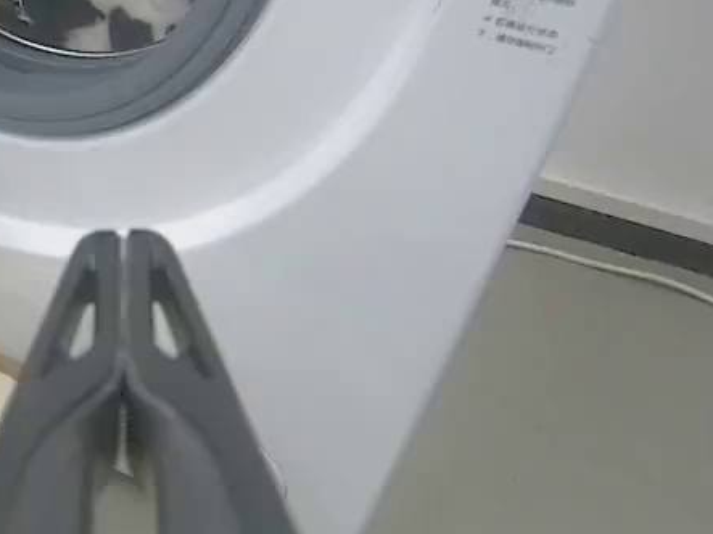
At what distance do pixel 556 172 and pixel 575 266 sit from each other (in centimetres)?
10.8

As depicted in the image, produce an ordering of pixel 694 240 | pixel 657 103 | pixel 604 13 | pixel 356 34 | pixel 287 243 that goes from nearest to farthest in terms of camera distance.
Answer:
pixel 604 13
pixel 356 34
pixel 287 243
pixel 657 103
pixel 694 240

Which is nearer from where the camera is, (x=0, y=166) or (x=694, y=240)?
(x=0, y=166)

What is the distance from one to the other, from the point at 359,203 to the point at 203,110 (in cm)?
9.5

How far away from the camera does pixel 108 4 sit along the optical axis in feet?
1.933

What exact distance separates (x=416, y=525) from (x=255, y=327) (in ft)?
0.992

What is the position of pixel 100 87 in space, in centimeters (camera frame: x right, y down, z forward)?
(-13.9, -10.0, 42.0)

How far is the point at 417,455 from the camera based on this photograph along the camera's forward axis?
0.752m

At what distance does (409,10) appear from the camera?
36.1 cm

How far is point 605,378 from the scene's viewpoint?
2.892ft

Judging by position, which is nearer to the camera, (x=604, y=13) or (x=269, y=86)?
(x=604, y=13)

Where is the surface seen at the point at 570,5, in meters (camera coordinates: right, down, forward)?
(0.079, -0.100, 0.331)

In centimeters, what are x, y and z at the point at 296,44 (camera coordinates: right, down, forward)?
(-2.7, -10.7, 38.3)

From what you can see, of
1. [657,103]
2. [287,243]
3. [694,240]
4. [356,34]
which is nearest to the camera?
[356,34]

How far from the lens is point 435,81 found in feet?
1.183

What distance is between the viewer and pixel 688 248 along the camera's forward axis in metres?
1.006

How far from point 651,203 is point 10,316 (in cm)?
72.2

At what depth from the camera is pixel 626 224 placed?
1002 millimetres

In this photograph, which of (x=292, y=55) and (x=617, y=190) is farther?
(x=617, y=190)

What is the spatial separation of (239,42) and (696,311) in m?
0.738

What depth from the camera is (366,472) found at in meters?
0.537

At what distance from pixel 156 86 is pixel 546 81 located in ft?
0.615

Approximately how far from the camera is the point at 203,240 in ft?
1.458
